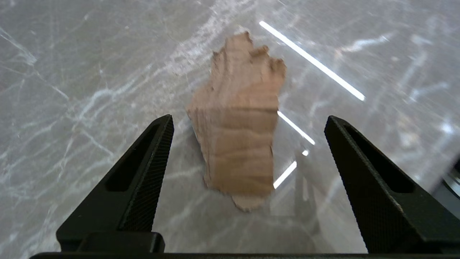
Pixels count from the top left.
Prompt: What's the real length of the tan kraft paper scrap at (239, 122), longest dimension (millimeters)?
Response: 114 mm

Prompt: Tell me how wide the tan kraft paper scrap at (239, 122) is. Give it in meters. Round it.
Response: 0.05 m

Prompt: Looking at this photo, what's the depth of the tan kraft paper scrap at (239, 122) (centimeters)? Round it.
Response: 14 cm

